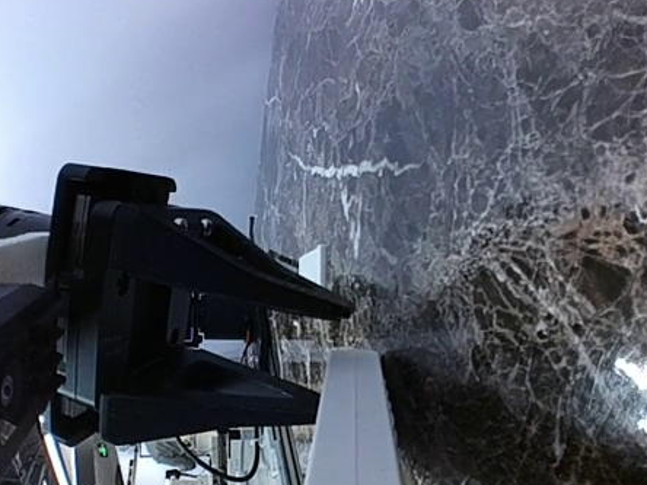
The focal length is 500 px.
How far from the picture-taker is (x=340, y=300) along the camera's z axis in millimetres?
163

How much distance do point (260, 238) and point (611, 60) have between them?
1.896ft

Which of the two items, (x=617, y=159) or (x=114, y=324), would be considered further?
(x=114, y=324)

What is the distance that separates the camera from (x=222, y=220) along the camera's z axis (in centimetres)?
18.8

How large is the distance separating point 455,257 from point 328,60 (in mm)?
205

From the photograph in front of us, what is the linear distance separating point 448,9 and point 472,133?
0.151 feet

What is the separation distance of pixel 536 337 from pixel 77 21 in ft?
2.346

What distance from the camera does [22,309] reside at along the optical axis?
105mm

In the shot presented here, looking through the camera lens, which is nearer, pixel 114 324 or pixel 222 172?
pixel 114 324

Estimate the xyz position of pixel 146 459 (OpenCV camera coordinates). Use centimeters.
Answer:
(-148.6, 176.0, 368.0)

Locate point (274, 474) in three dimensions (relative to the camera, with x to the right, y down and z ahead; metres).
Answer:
(-0.047, 0.213, 0.426)

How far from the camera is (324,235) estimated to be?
28.4cm

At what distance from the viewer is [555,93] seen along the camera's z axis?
0.092m

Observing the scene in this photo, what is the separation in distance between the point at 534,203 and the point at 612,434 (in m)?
0.050

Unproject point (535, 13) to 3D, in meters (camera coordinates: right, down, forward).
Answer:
(0.046, -0.052, 0.097)

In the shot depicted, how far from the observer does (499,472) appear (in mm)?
102

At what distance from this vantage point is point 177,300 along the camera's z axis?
0.199m

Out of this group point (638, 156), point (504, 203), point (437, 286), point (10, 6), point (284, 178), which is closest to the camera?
point (638, 156)

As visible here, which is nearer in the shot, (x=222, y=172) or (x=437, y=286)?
(x=437, y=286)

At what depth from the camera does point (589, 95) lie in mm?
82

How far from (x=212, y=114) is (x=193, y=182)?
0.351 feet

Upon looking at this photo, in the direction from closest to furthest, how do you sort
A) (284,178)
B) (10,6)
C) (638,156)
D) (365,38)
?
(638,156) < (365,38) < (284,178) < (10,6)

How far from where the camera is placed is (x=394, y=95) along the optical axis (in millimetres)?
183
